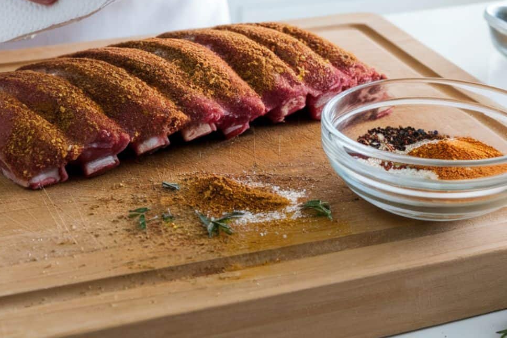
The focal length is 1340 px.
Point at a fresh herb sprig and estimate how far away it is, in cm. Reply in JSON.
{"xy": [218, 222], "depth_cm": 88.9}
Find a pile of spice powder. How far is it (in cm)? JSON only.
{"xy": [229, 196], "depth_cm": 92.0}
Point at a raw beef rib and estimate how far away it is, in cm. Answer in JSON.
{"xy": [143, 97], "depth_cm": 98.8}
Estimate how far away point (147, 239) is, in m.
0.878
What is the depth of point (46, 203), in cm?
92.4
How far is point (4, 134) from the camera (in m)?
0.950
